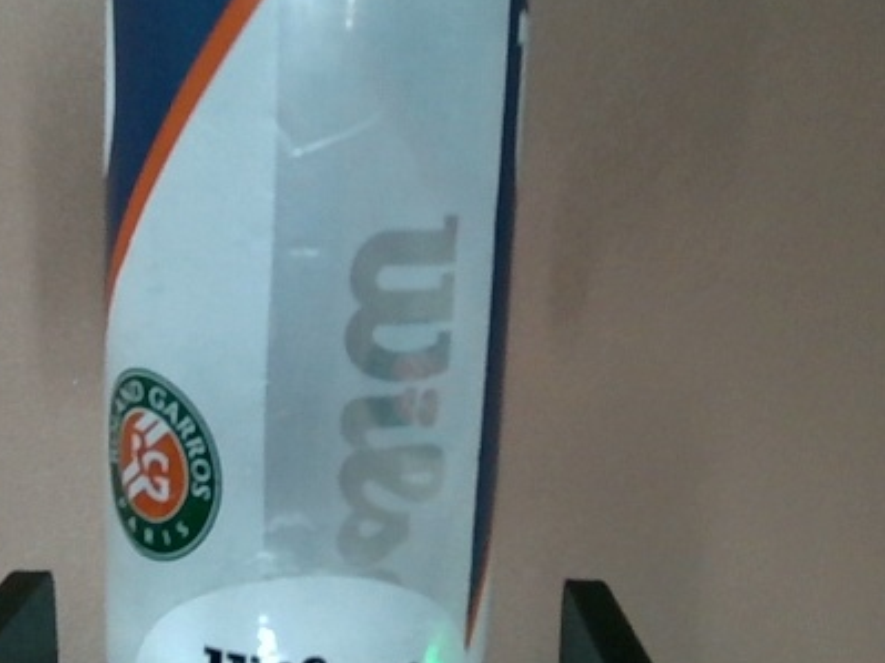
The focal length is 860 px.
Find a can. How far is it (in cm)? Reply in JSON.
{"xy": [316, 3], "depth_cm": 11.5}
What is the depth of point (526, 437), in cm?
20.6
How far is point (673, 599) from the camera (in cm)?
21.4
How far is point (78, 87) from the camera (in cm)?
18.9
